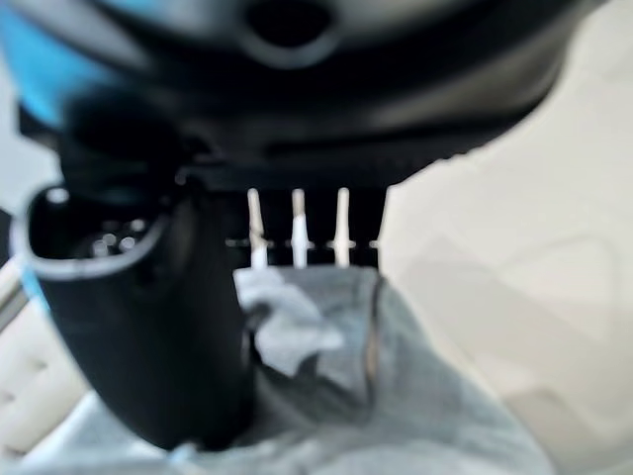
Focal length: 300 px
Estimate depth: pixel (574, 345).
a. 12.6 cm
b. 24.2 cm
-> b. 24.2 cm
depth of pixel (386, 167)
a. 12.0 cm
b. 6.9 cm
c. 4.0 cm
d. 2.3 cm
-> b. 6.9 cm
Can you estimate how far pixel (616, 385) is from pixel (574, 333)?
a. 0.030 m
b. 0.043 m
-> b. 0.043 m
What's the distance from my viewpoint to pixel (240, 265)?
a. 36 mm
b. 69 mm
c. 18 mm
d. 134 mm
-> d. 134 mm
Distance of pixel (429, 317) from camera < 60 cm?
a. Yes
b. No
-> a. Yes
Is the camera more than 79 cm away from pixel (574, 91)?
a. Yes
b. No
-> b. No
